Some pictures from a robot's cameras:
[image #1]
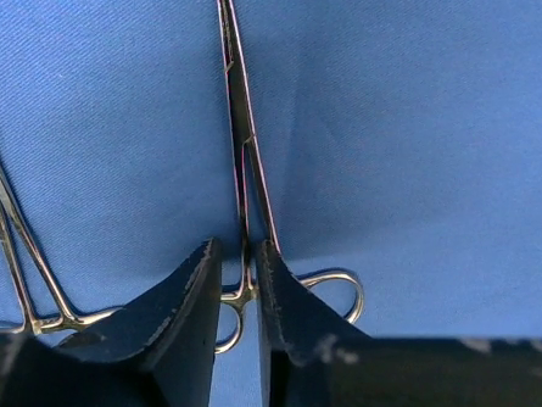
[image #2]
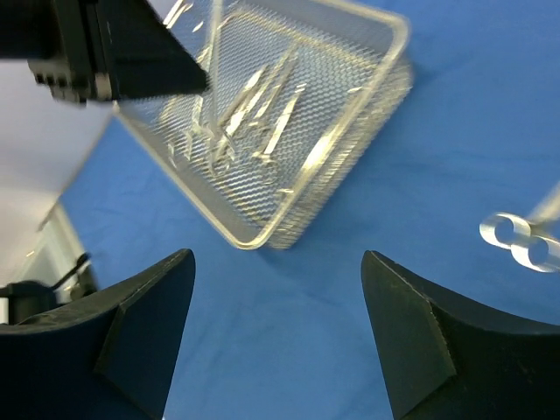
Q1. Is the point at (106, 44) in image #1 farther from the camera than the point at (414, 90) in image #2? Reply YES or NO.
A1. NO

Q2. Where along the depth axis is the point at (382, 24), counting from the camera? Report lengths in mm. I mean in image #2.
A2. 303 mm

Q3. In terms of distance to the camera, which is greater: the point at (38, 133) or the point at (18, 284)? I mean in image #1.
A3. The point at (18, 284)

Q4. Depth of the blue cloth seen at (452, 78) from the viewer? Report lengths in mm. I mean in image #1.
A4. 130 mm

